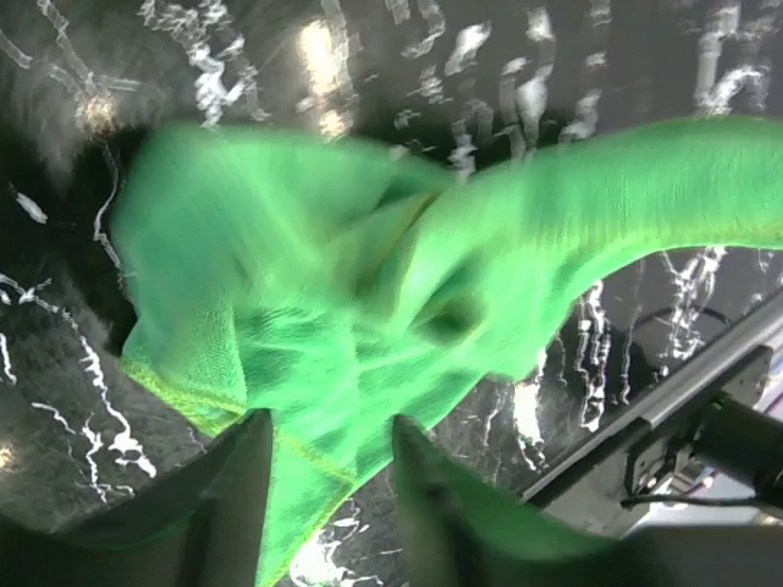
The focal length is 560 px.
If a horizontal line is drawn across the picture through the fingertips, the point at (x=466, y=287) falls above it.
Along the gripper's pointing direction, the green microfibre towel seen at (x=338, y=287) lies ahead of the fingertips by 0.07 metres.
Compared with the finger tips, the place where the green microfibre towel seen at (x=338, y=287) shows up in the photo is higher.
